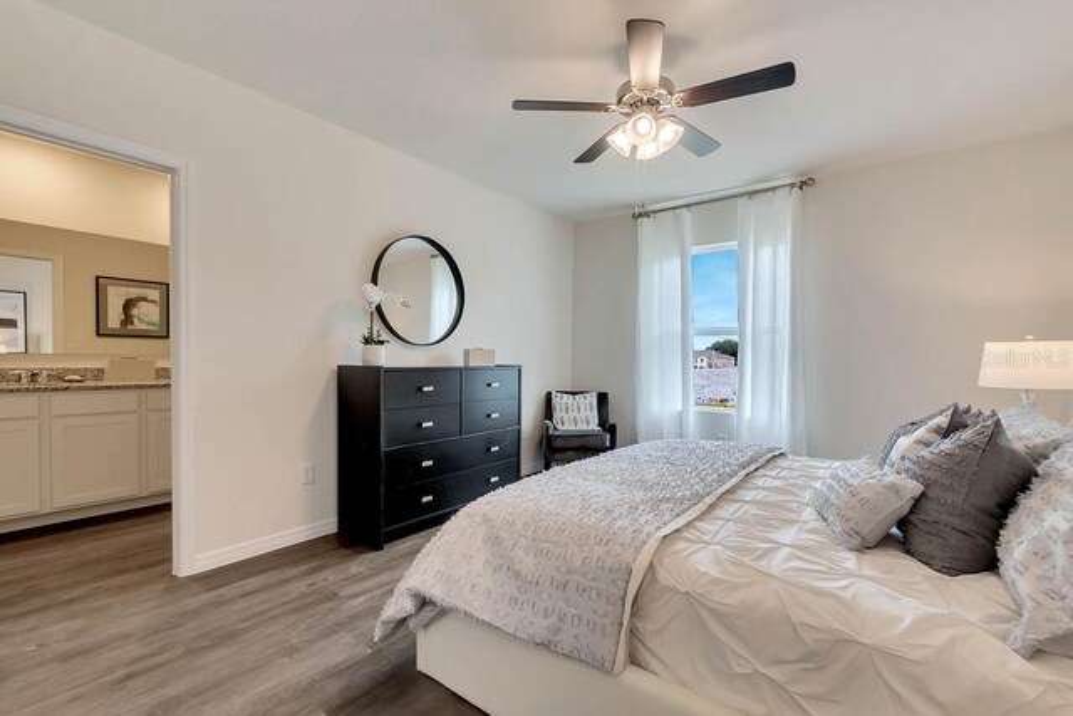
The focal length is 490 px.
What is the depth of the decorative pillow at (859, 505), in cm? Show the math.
Edge pixels: (906, 475), (839, 543)
Real size ≈ 25.8 cm
Apparent size = √((906 − 839)² + (543 − 475)²) = 95 px
Distance from the camera = focal length × real size ÷ apparent size = 490 × 25.8 ÷ 95 = 133.1 cm
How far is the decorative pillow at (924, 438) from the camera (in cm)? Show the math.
Edge pixels: (879, 462), (970, 406)
Real size ≈ 33.9 cm
Apparent size = √((970 − 879)² + (462 − 406)²) = 107 px
Distance from the camera = focal length × real size ÷ apparent size = 490 × 33.9 ÷ 107 = 155.2 cm
